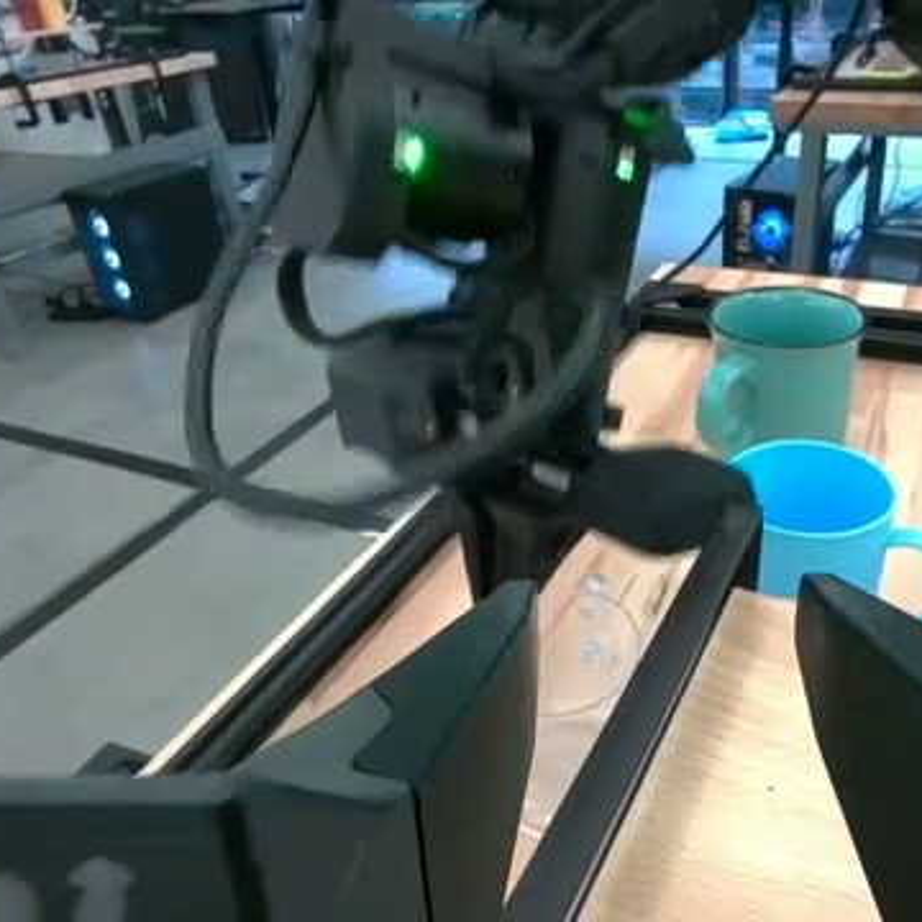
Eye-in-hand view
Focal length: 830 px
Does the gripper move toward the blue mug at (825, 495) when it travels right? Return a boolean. true
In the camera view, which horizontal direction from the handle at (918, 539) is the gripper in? left
